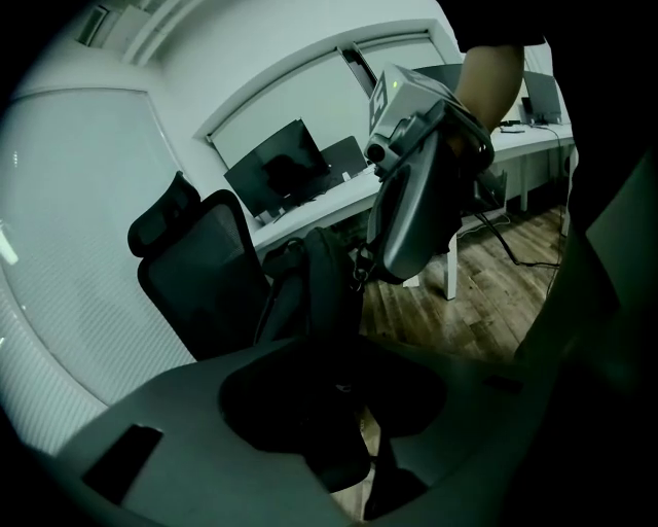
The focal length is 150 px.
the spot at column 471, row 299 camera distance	746 mm.
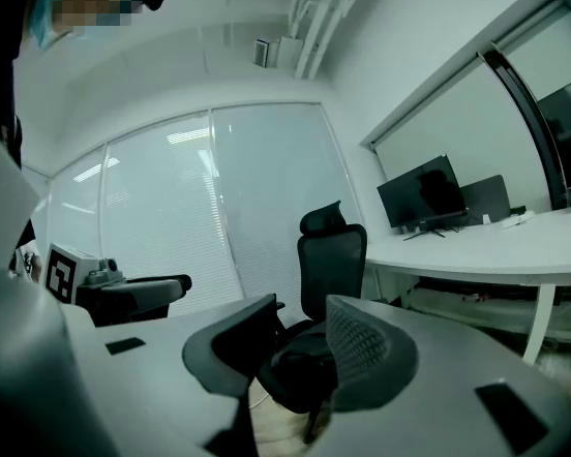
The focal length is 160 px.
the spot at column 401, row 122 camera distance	1049 mm.
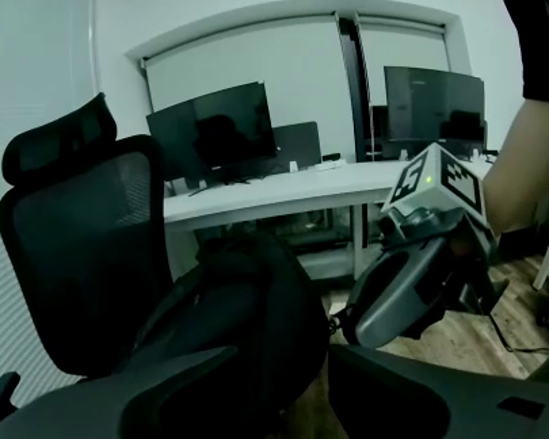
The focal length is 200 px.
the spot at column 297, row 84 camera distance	1247 mm.
